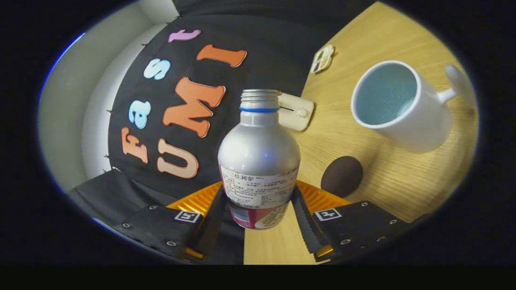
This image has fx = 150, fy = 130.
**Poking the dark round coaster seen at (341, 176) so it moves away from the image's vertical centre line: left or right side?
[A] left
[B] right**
[A]

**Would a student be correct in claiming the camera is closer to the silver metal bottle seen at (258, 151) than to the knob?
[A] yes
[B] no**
[A]

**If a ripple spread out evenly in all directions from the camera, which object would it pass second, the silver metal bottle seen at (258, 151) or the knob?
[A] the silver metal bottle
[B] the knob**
[B]

